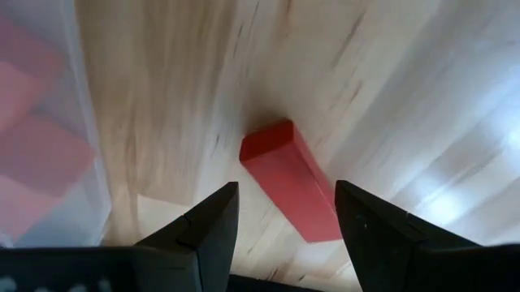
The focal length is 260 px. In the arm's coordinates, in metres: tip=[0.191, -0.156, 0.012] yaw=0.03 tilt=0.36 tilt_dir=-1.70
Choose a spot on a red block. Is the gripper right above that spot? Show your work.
Red block: pixel (277, 159)
Spot straight below the gripper: (291, 182)
Gap right in the picture ~ -0.006 m
Gap up in the picture ~ 0.013 m
Picture right, in the arm's axes = (cos(yaw), sin(yaw)) = (cos(0.03), sin(0.03)) = (1.000, 0.030)
Picture up, in the arm's axes = (-sin(yaw), cos(yaw)) = (-0.030, 1.000)
Move = gap right * picture right + gap up * picture up = -0.006 * (1.000, 0.030) + 0.013 * (-0.030, 1.000) = (-0.006, 0.013) m
New position = tip + move = (0.191, -0.156) + (-0.006, 0.013) = (0.185, -0.143) m
Length of the move = sqrt((-0.006)**2 + 0.013**2) = 0.014 m
Lined up (within 0.02 m)? 0.014 < 0.02, so yes
